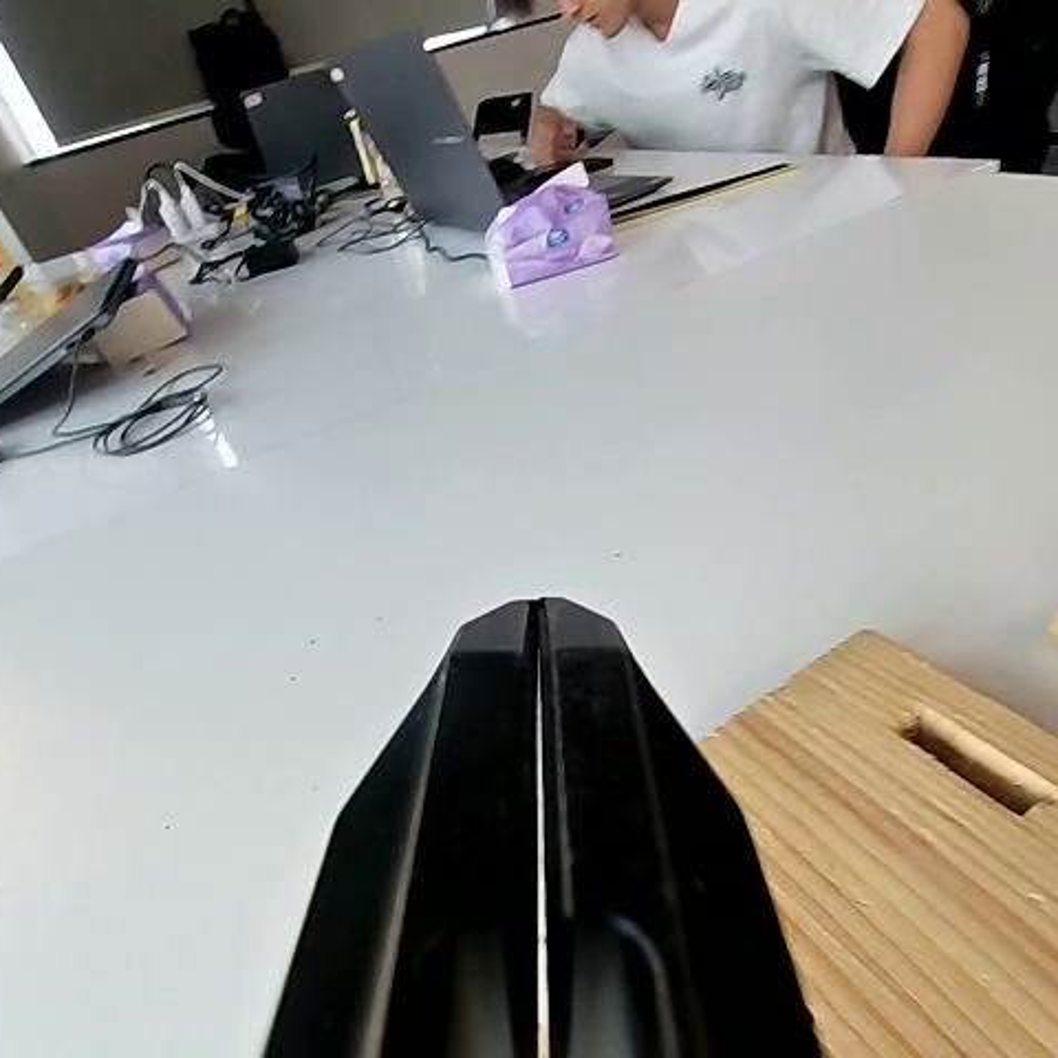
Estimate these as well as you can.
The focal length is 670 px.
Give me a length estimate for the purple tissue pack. 125 millimeters
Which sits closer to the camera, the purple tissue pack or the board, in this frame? the board
